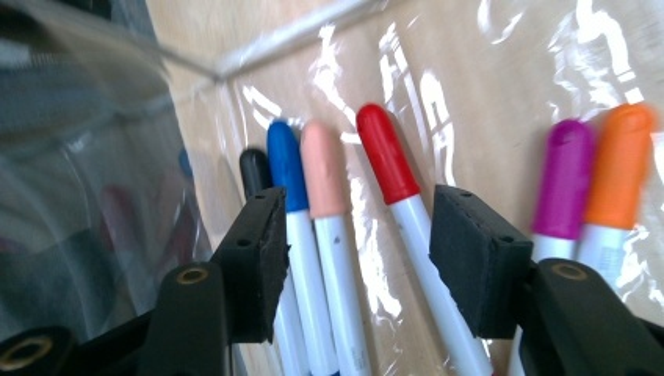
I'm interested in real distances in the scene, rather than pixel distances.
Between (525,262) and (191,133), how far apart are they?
0.18 m

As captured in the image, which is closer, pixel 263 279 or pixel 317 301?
pixel 263 279

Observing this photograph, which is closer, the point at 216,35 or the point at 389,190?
the point at 389,190

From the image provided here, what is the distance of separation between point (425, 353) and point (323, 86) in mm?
140

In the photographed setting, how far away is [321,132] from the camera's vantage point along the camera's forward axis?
16.6 centimetres

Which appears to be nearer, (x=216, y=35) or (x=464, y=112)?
(x=464, y=112)

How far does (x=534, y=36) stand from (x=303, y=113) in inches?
4.38

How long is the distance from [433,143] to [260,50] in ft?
0.34

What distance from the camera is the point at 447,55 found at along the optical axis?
157 mm

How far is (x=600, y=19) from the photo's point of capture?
13.9cm

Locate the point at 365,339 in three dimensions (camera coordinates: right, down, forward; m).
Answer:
(0.017, 0.073, 0.164)

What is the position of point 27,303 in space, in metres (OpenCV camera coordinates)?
(-0.175, 0.066, 0.195)

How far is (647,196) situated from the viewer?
13.5 centimetres

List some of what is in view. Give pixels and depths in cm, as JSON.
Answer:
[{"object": "red marker", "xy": [400, 195], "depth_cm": 15.1}, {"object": "black cap", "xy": [256, 171], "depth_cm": 17.1}, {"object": "peach marker", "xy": [326, 188], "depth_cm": 16.1}]

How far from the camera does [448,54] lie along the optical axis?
0.16 meters

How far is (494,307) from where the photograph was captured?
2.89 inches

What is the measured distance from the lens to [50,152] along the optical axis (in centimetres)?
23.7

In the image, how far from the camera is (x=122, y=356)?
0.06 m
